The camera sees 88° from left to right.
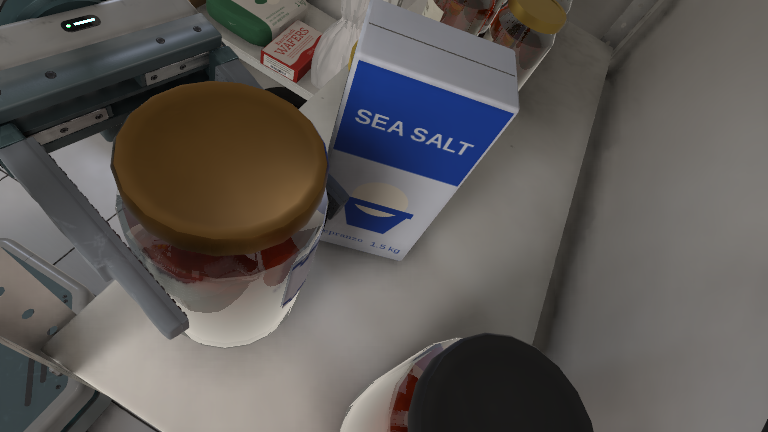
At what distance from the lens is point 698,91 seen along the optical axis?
1.447 ft

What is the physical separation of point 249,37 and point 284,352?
1.083 meters

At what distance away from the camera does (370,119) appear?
25.2 cm

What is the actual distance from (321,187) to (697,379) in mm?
252

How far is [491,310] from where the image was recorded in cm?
40.9

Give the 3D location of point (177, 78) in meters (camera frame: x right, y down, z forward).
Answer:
(-0.132, -0.088, 0.257)

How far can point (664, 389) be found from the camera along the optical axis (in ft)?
0.855

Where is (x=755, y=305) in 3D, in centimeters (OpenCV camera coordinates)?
(21.9, 5.3, 23.7)

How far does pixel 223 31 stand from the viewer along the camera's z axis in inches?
46.28

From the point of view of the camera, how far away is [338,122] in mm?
259

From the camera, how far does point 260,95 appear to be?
0.680 feet

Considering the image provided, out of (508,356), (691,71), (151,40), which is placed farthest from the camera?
(691,71)

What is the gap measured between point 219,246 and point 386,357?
0.231 meters

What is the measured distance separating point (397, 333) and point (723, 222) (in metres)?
0.269

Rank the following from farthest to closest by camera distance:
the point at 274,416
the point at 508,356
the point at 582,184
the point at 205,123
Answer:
1. the point at 582,184
2. the point at 274,416
3. the point at 508,356
4. the point at 205,123

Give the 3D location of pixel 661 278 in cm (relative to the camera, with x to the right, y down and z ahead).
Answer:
(22.3, 5.0, 32.3)

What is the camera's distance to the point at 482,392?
19.7 cm

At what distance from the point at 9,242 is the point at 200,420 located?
0.988m

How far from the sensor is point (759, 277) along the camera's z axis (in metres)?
0.245

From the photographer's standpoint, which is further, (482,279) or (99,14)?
(482,279)

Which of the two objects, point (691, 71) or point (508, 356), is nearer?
point (508, 356)

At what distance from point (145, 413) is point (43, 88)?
0.723 feet

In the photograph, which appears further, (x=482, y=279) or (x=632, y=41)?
(x=632, y=41)
